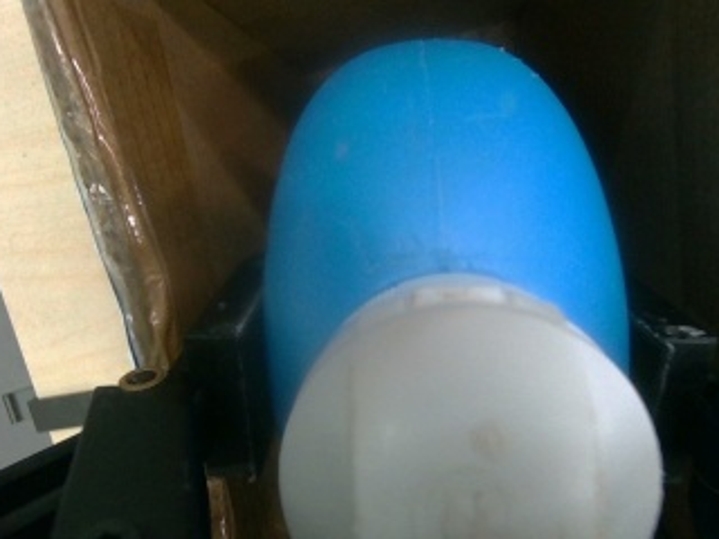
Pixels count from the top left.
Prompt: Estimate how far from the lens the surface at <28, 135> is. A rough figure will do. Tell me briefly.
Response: Roughly 0.26 meters.

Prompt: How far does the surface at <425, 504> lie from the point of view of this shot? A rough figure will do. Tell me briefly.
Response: Maybe 0.05 meters.

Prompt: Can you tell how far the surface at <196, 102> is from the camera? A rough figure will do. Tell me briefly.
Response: 0.10 meters from the camera.

